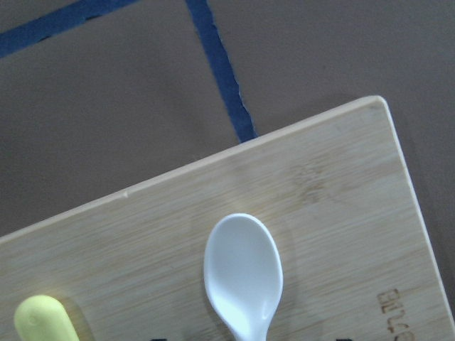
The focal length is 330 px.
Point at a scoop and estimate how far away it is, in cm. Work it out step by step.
Location: (242, 264)
Endpoints: (204, 277), (282, 277)
Apparent size = 282 − 204 = 78 px
True size ≈ 3.4 cm
Depth = focal length × true size ÷ apparent size = 330 × 3.4 ÷ 78 = 14.4 cm
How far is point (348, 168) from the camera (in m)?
0.145
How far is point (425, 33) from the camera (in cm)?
15.2
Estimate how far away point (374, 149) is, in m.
0.144
